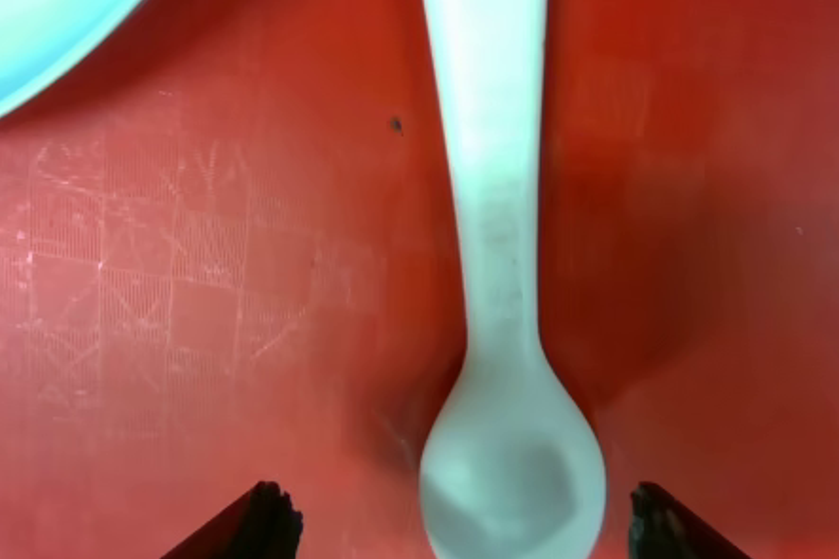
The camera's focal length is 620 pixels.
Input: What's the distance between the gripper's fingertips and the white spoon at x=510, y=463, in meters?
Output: 0.02 m
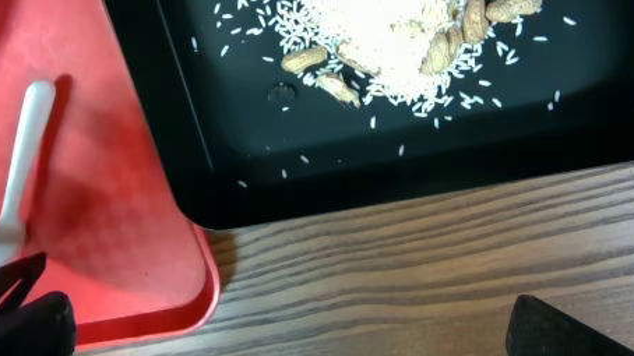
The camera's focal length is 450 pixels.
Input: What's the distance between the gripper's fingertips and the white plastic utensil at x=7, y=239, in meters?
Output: 0.30 m
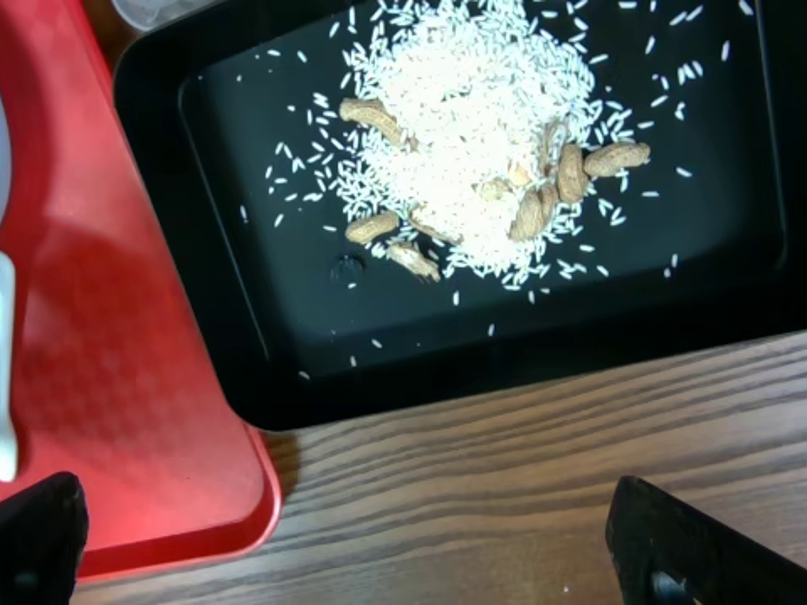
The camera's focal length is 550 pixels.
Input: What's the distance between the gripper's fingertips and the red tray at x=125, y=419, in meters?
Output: 0.27 m
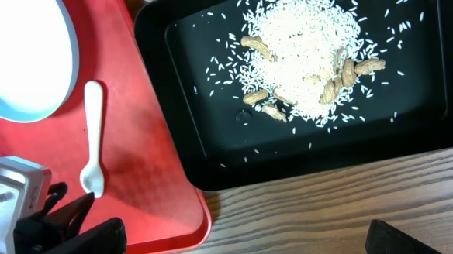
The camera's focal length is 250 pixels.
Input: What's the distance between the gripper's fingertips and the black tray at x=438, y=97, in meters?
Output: 0.24 m
